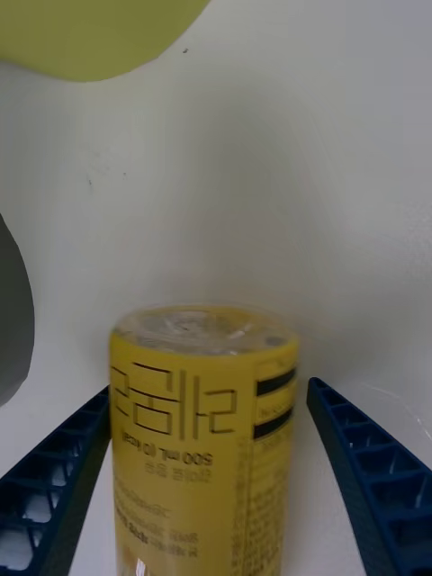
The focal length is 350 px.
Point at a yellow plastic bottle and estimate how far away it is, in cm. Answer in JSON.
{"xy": [202, 433], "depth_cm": 9.4}
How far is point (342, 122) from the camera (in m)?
0.125
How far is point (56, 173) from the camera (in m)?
0.179
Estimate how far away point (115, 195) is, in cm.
16.7
